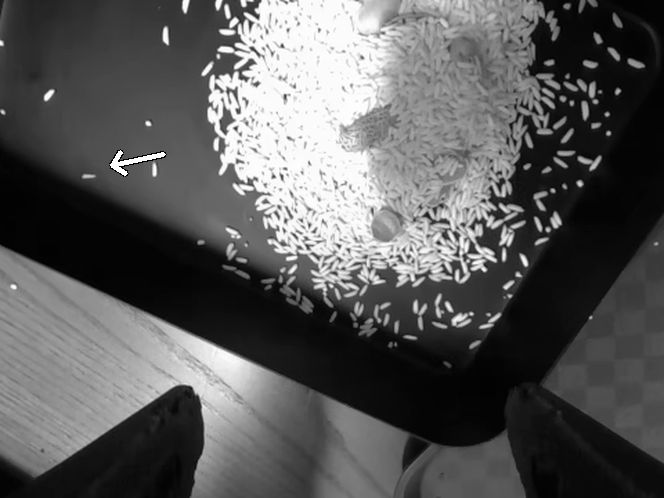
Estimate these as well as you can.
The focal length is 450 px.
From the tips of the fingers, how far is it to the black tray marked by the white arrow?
The black tray marked by the white arrow is 163 millimetres away.
